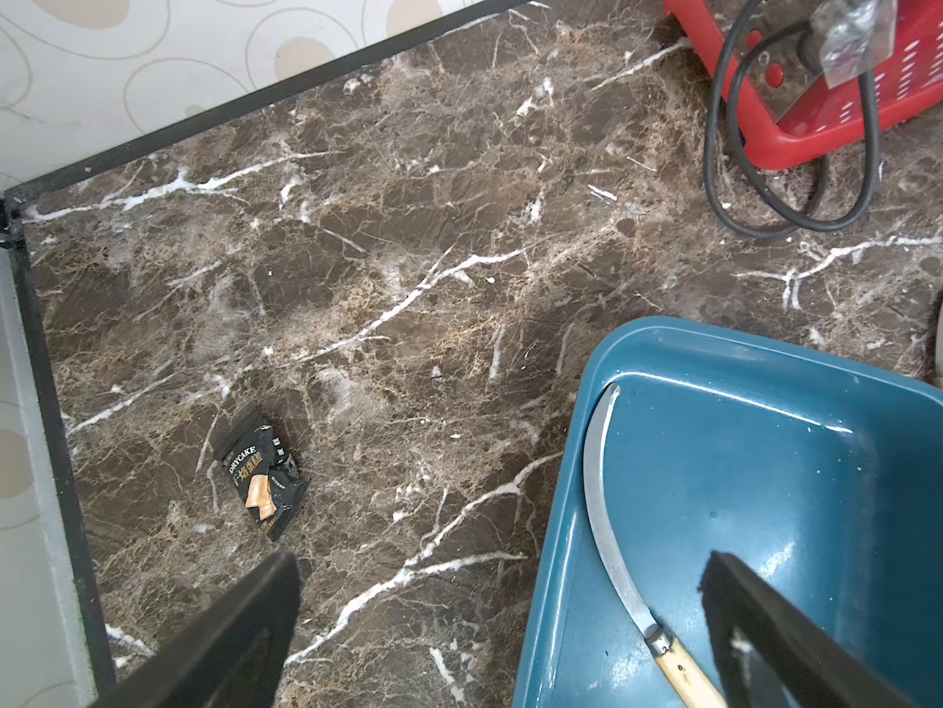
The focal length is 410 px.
> How far must the fingertips go to be at the small black snack packet?
A) 0.273 m
B) 0.135 m
A
